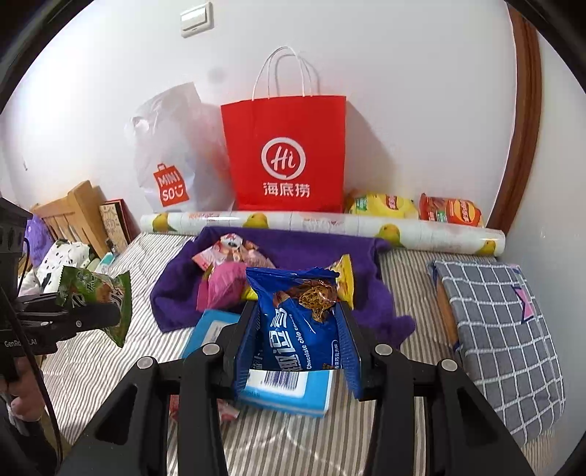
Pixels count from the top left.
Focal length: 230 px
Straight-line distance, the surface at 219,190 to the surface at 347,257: 32.9cm.
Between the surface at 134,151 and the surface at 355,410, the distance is 62.1cm.
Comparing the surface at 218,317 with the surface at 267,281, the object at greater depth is the surface at 218,317.
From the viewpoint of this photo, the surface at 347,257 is 29.0cm away.
